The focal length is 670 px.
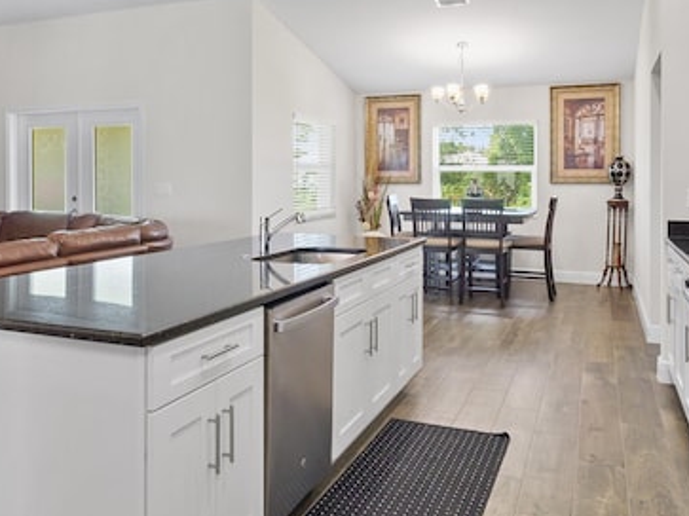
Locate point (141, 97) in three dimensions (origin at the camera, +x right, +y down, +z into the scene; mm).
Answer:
(-2000, -1579, 6374)

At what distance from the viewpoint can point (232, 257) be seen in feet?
9.78

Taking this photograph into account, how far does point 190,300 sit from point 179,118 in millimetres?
4661

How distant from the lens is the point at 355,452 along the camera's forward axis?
317 cm

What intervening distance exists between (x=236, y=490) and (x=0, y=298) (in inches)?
35.1

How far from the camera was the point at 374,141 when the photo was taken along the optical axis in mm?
8852

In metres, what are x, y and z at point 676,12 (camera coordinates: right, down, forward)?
(1.94, -1.45, 3.93)

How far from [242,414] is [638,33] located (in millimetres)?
6115

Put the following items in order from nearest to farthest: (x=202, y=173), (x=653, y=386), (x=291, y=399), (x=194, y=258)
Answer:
(x=291, y=399) → (x=194, y=258) → (x=653, y=386) → (x=202, y=173)

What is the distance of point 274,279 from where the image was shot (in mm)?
2368

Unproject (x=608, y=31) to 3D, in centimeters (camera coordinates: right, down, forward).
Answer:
(252, -218, 640)

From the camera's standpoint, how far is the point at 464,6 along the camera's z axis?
19.4 feet

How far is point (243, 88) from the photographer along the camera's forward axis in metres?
5.92

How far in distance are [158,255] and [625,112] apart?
6605 mm

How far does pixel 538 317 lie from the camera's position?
240 inches

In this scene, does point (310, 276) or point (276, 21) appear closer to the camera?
point (310, 276)

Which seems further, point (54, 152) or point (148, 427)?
point (54, 152)

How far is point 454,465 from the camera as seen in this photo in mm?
3047

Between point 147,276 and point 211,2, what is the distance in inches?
169

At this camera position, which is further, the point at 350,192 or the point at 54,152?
the point at 350,192

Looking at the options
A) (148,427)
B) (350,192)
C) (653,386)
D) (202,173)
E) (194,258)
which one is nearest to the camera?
(148,427)

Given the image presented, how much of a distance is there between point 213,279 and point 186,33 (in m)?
4.45

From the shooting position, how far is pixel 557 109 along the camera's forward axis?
8.15m
